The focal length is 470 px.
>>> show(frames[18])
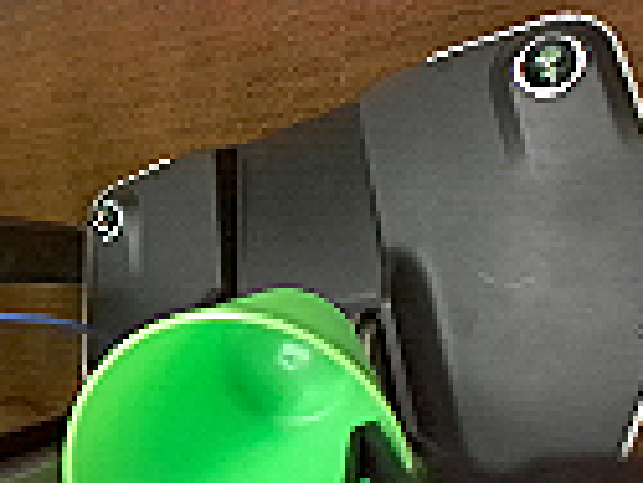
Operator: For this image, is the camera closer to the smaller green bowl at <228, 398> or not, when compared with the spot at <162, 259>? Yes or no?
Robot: yes
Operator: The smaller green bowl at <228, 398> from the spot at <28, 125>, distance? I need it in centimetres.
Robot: 97.7
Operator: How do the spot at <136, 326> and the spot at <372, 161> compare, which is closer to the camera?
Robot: spot at <372, 161>
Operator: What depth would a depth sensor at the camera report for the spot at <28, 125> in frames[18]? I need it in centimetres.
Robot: 92.7
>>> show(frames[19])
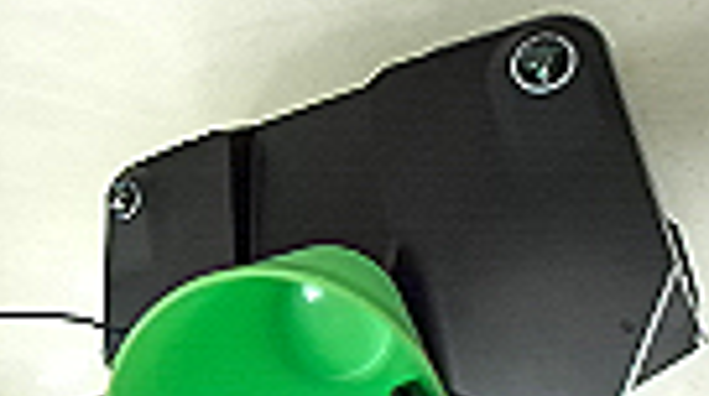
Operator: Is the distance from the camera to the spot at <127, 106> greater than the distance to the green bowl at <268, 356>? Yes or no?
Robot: yes
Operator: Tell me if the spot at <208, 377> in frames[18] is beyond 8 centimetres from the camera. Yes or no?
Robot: yes
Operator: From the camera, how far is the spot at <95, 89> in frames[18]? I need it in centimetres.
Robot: 90.1
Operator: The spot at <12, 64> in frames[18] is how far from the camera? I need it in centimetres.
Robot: 96.8
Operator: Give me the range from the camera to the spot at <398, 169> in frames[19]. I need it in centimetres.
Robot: 46.0
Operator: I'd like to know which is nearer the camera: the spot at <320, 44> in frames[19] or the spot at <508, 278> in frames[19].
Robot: spot at <508, 278> in frames[19]
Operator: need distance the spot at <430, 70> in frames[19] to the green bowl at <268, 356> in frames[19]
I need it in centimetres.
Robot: 35.8
